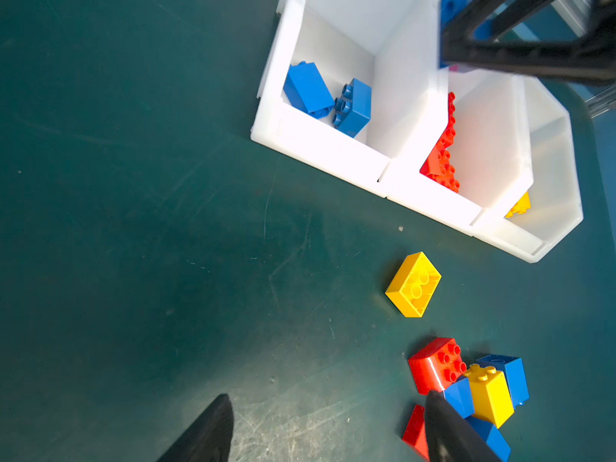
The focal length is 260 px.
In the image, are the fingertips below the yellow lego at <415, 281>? yes
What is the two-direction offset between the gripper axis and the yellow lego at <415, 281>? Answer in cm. right: 8 cm, then down: 4 cm
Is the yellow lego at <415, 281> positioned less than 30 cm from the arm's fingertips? yes
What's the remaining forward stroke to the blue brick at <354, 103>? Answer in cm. about 18 cm
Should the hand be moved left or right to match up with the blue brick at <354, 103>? right
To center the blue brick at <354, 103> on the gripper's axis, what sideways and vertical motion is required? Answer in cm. right: 2 cm, then up: 9 cm
